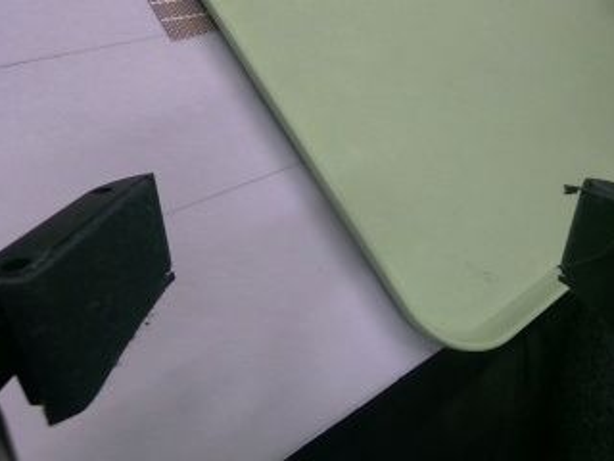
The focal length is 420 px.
(1) How far is point (403, 70) away from point (557, 273) (centimetres)? A rough figure will do. Use a full sentence.
Solution: A straight line from point (403, 70) to point (557, 273) would be 14cm long.
(2) If you stretched a string from point (486, 79) straight to point (522, 321), how long would it be (centimetres)? A rough figure will do. Use a full sentence.
Solution: Measured in 3D, the distance from point (486, 79) to point (522, 321) is 15cm.
(3) Distance of point (194, 323) from the lens (centimetres)? A rough figure will do. Use a full sentence.
Solution: The scene depth at point (194, 323) is 16cm.
